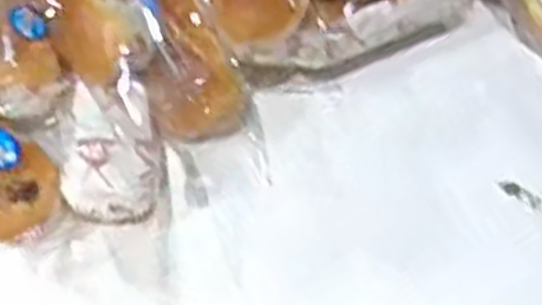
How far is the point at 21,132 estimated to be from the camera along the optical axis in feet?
2.059

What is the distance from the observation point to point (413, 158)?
0.686 metres

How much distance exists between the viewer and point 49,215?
609mm

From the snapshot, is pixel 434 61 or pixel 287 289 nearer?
pixel 287 289

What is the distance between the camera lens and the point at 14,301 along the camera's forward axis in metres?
0.602

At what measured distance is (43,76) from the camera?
25.00 inches

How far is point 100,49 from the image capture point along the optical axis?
0.627m

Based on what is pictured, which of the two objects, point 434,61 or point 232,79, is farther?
point 434,61

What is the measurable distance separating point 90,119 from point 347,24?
195mm

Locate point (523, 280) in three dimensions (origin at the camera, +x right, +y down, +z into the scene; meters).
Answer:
(0.171, 0.088, 0.641)

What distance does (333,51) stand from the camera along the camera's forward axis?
2.202 feet

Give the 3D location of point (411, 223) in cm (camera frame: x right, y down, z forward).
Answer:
(9.9, 5.1, 66.3)

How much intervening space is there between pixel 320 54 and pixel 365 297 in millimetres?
174

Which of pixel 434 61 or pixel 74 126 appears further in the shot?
pixel 434 61

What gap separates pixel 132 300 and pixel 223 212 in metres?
0.093

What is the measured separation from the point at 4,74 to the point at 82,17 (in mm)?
66

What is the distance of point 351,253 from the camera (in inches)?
25.68

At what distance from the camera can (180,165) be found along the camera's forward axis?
0.662 metres

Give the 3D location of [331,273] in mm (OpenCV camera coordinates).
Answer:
(42, 84, 645)

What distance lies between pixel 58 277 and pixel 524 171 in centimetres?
34.0

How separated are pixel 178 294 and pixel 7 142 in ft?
0.507
